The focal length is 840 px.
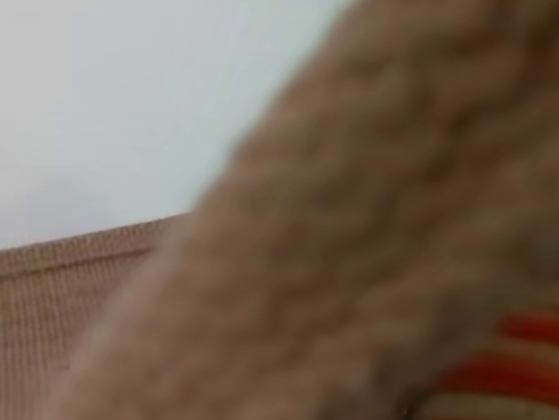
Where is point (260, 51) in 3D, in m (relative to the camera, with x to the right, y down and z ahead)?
(-0.008, -0.070, 0.374)

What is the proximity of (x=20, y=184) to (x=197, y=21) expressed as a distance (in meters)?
0.111

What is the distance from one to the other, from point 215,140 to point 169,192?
0.030m

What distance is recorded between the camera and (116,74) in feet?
1.222

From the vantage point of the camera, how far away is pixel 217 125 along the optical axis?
34.9 cm

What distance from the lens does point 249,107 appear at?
354 millimetres

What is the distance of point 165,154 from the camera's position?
1.122ft

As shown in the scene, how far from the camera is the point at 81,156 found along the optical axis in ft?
1.132

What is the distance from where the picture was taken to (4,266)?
309 millimetres

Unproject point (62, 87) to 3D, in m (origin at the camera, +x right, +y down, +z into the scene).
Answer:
(-0.092, -0.053, 0.370)

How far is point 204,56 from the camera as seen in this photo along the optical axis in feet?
1.232

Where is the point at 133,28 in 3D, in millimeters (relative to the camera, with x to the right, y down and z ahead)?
(-66, -83, 391)

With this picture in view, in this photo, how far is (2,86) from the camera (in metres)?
0.374

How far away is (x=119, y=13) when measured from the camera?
398mm
